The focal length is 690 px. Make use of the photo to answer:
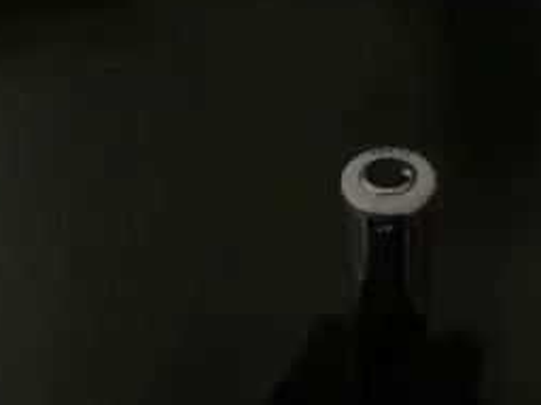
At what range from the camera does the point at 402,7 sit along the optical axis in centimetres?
24.9

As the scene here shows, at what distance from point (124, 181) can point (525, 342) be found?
5.98 inches

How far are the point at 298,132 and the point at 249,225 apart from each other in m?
0.038

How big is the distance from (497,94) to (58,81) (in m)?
0.171

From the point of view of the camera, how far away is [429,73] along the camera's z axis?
0.239m

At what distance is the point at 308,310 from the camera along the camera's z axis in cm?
22.7

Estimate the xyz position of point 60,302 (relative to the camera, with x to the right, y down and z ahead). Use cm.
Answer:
(-7.8, 3.7, 25.4)

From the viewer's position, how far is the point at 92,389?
0.241 metres

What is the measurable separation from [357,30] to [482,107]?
0.177ft

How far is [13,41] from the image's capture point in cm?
29.4

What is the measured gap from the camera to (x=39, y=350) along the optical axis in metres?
0.251

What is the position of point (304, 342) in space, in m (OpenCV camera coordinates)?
(0.011, 0.046, 0.225)

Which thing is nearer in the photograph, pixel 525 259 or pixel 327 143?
pixel 525 259

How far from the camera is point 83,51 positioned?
0.282 meters

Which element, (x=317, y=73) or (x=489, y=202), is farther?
(x=317, y=73)

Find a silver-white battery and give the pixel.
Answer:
(391,232)

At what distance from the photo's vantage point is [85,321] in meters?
0.249

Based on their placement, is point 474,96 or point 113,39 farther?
point 113,39
